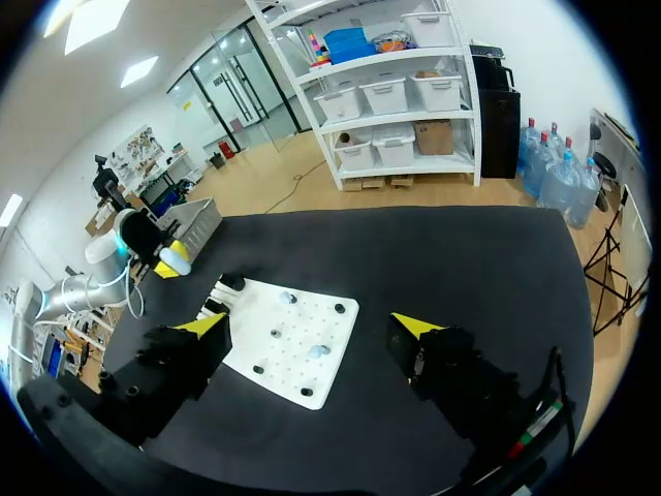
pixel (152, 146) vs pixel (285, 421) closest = pixel (285, 421)
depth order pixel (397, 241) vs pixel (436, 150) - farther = pixel (436, 150)
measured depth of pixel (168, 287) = 0.5 m
